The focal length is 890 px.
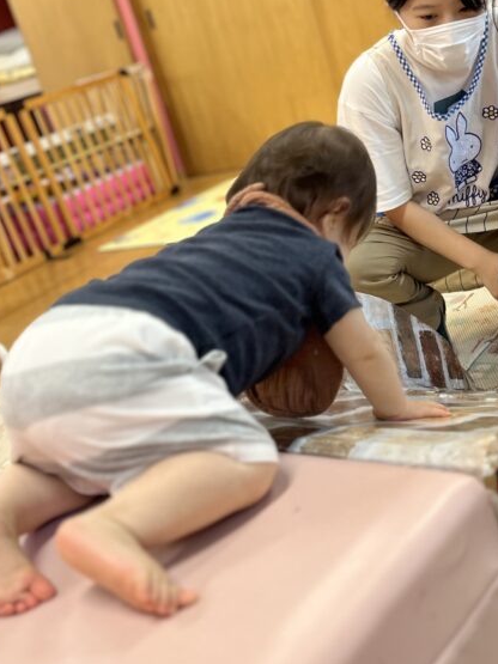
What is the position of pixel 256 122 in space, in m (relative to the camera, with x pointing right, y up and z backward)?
(0.04, 1.19, -5.03)

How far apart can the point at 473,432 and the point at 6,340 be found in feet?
9.34

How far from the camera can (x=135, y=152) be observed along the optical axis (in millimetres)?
5227

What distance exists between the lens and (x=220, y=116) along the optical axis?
519 centimetres

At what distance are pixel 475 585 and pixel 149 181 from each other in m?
4.75

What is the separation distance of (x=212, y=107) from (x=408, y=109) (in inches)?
144

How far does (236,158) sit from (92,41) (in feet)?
3.86

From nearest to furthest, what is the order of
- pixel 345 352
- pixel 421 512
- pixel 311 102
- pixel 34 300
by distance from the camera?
pixel 421 512
pixel 345 352
pixel 34 300
pixel 311 102

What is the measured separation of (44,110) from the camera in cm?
511

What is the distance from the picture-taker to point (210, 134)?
5.32 m

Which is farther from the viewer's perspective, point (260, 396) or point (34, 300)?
point (34, 300)

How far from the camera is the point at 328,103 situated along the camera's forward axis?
4.69 m

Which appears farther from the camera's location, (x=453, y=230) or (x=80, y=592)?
(x=453, y=230)

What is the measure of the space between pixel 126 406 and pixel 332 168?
0.43 meters

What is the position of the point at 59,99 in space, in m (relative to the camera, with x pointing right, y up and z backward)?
(-1.03, 1.26, -4.82)

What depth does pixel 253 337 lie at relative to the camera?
3.23 ft

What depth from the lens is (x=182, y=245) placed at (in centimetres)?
107

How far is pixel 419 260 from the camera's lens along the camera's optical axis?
6.09ft

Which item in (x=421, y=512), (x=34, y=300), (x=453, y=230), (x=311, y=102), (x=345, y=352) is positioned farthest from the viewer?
(x=311, y=102)

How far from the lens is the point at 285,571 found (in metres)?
0.75

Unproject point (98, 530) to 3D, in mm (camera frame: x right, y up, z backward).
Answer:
(-131, -173, -799)

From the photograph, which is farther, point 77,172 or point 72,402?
point 77,172

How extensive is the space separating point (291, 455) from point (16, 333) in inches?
109
